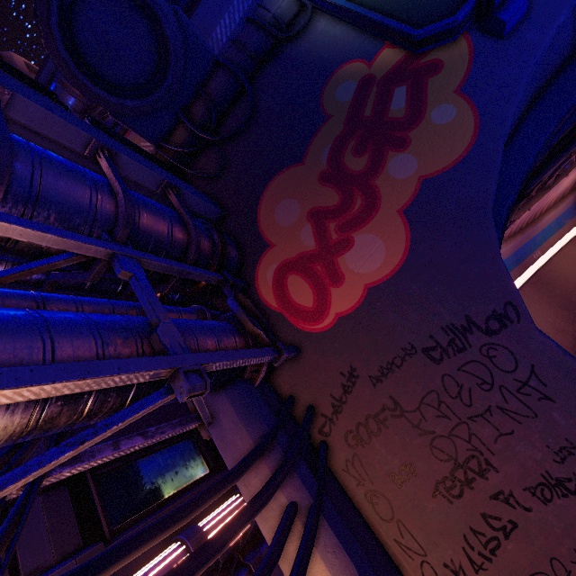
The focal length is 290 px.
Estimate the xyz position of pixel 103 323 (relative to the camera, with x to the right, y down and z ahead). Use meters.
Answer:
(-2.23, 0.43, 3.49)

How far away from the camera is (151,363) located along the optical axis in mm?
3168

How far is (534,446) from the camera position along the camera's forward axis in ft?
14.9

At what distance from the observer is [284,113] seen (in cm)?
773

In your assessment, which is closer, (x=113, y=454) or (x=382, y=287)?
(x=113, y=454)

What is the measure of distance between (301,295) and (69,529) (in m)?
6.16

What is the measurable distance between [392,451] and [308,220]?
5.15 m

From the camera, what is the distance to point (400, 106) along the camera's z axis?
631cm

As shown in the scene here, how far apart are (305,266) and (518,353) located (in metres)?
4.27

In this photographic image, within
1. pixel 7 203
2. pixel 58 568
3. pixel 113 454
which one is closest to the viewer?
pixel 7 203

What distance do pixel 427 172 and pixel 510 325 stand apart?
327 centimetres

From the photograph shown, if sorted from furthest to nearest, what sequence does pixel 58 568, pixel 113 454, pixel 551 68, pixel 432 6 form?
pixel 551 68
pixel 432 6
pixel 58 568
pixel 113 454

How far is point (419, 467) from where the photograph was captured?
5184mm

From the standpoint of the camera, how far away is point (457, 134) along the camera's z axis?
5.70 metres

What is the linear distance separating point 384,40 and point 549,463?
28.0ft

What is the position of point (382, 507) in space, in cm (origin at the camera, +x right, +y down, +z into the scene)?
(177, 408, 536)

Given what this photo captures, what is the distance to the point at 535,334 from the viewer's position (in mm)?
4719

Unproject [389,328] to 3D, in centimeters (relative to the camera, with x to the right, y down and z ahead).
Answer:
(202, 80, 576)

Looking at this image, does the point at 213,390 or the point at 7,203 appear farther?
the point at 213,390

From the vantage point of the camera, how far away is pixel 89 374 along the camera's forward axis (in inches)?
101

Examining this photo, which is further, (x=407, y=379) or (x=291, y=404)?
(x=291, y=404)

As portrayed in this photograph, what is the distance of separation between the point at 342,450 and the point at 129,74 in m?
9.25

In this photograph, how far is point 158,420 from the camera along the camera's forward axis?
7.62 meters
